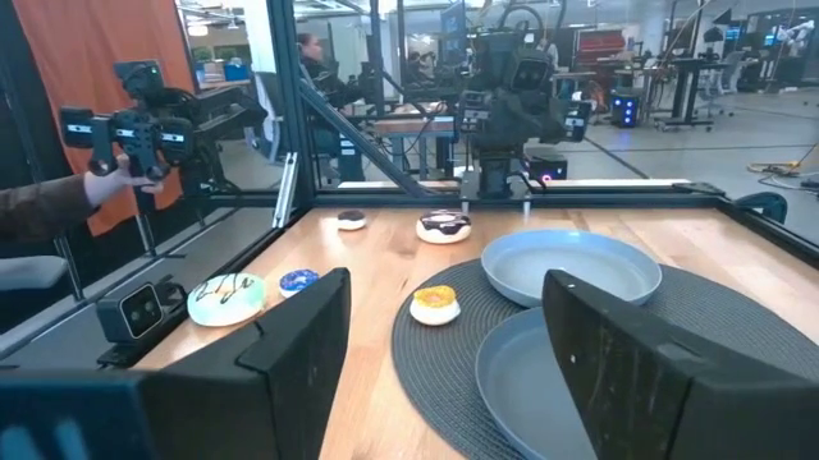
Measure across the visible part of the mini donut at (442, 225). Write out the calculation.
True size ≈ 8.4 cm
Opposite edges: (416, 226), (471, 226)
Size in the image = 471 − 416 = 55 px
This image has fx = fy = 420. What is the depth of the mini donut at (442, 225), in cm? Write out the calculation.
Distance = focal length × true size / size in the image = 420 × 8.4 / 55 = 64.1 cm
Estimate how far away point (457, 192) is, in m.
0.768
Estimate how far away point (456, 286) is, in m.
0.483
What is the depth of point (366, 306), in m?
0.455
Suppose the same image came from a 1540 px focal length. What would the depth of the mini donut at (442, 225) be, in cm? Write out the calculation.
Distance = focal length × true size / size in the image = 1540 × 8.4 / 55 = 235.2 cm
